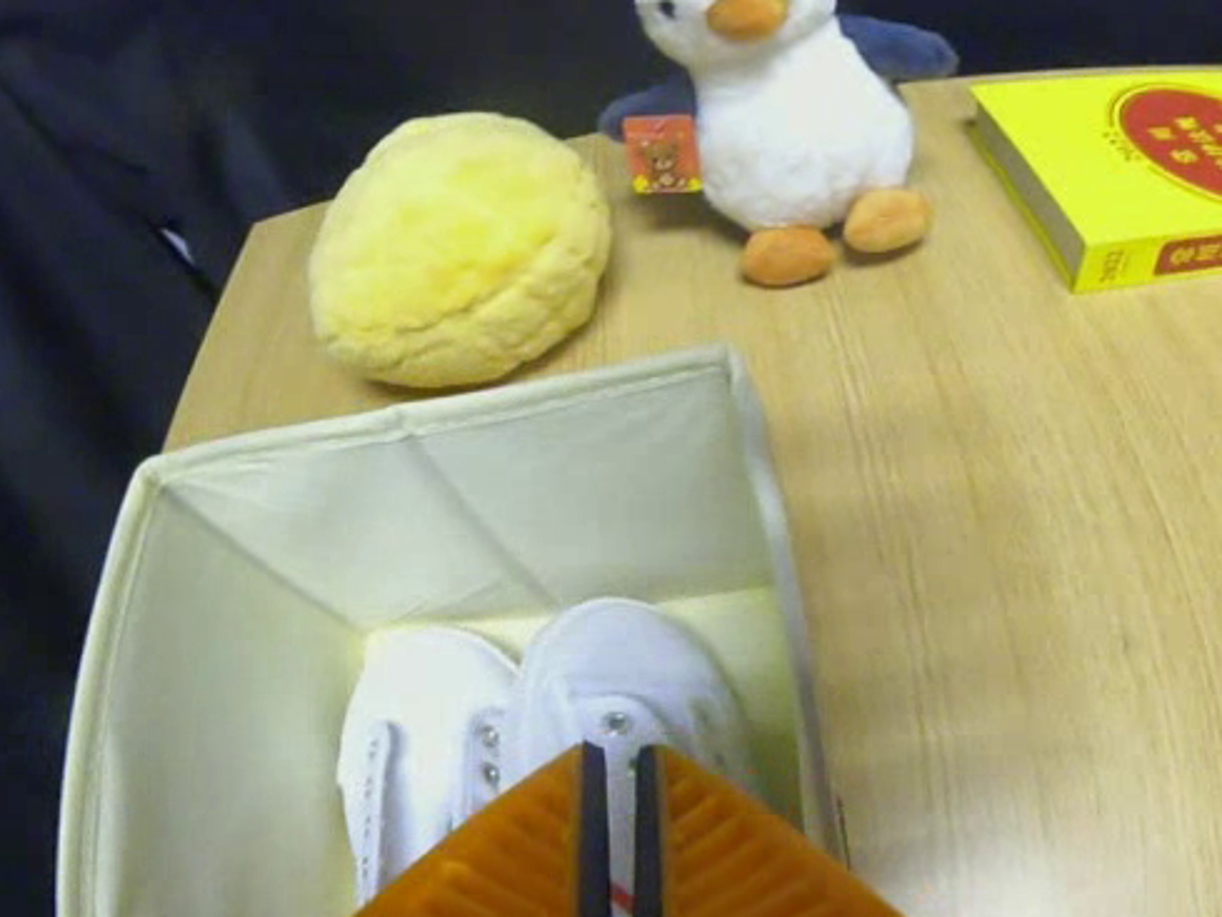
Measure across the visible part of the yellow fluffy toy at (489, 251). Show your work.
True span ≈ 14.3 cm
Endpoints: (313, 251), (608, 251)
Span in pixels = 608 - 313 = 295 px
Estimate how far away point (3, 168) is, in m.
0.608
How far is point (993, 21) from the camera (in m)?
0.522
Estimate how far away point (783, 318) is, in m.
0.411
